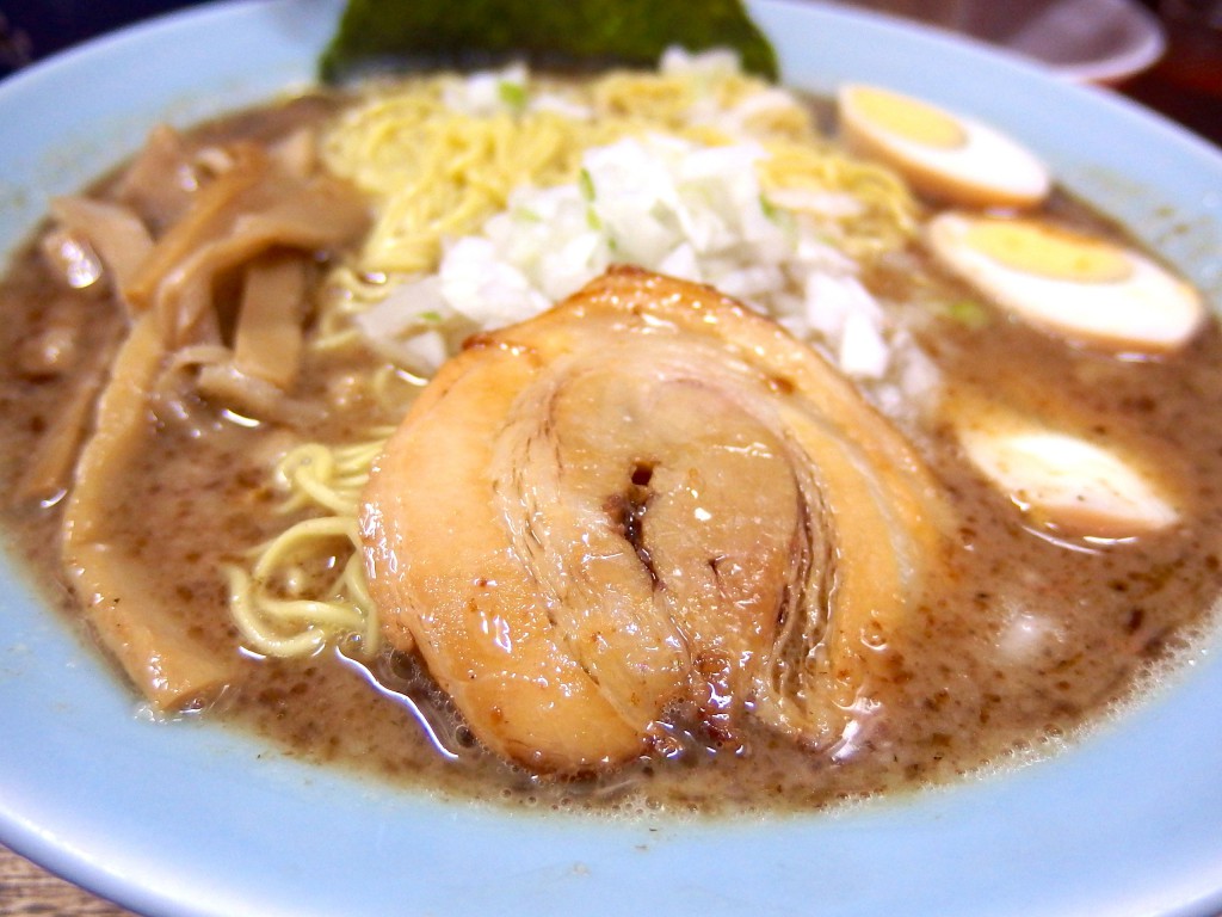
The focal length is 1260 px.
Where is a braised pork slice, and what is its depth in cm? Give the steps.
Position in the image: (646, 527)
Endpoints: (362, 527), (938, 527)
Size in pixels = 938 - 362 = 576 px
Real size ≈ 7.9 cm
Distance = focal length × real size / size in pixels = 1260 × 7.9 / 576 = 17.3 cm
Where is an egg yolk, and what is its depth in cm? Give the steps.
Position in the image: (1049, 251)
Endpoints: (966, 233), (1131, 270)
Size in pixels = √((1131 - 966)² + (270 - 233)²) = 169 px
Real size ≈ 3.4 cm
Distance = focal length × real size / size in pixels = 1260 × 3.4 / 169 = 25.3 cm
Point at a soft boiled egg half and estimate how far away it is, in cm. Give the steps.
Position in the image: (1068, 283)
Endpoints: (926, 232), (1198, 326)
Size in pixels = √((1198 - 926)² + (326 - 232)²) = 288 px
Real size ≈ 5.6 cm
Distance = focal length × real size / size in pixels = 1260 × 5.6 / 288 = 24.5 cm
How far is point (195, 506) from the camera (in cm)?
19.3
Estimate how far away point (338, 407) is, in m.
0.212
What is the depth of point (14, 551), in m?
0.181
